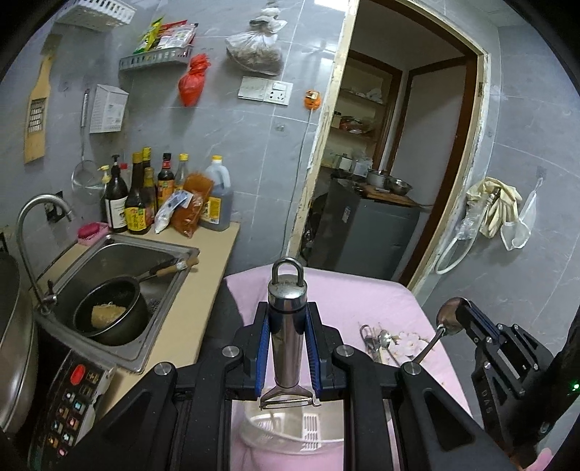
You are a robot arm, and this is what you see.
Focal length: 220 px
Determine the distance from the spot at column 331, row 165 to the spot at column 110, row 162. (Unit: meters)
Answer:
Around 1.787 m
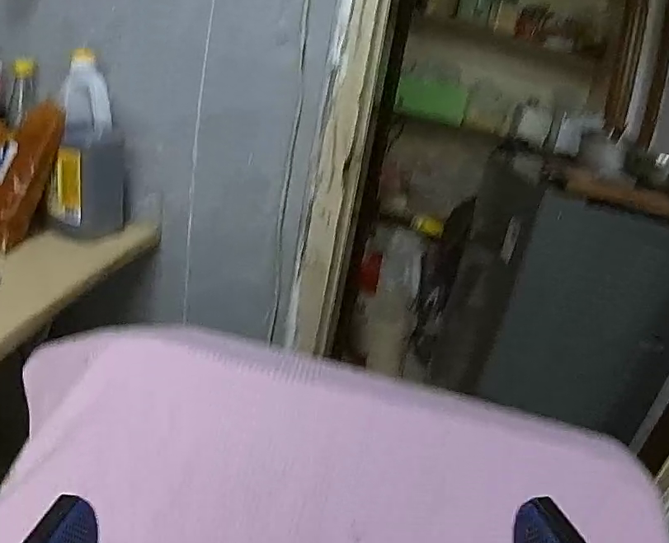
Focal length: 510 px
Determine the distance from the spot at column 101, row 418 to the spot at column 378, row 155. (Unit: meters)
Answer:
Around 1.203 m
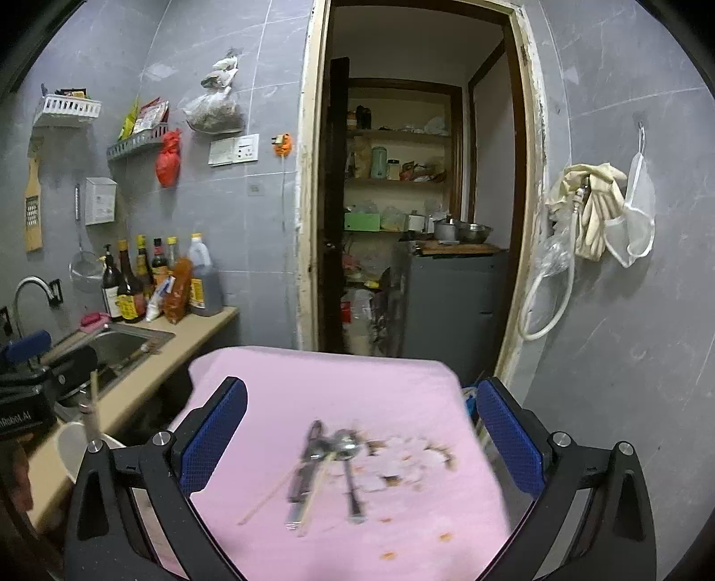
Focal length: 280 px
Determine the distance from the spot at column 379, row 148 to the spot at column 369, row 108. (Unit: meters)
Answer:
Around 0.362 m
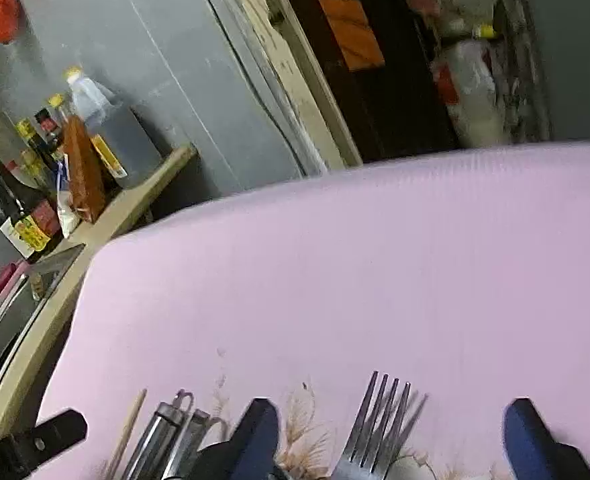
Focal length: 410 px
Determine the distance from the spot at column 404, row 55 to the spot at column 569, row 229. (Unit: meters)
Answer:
Around 1.196 m
